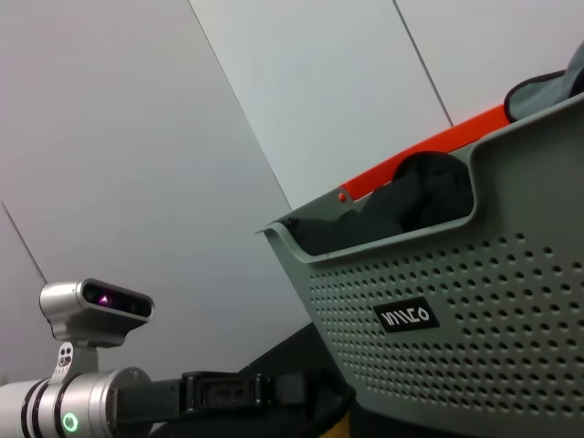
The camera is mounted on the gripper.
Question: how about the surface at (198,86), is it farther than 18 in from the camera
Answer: yes

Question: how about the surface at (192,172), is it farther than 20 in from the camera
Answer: yes

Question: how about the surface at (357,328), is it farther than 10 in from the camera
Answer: yes

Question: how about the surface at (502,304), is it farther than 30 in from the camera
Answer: no

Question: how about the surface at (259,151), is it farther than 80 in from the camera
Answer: no

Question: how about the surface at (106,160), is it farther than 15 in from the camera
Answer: yes

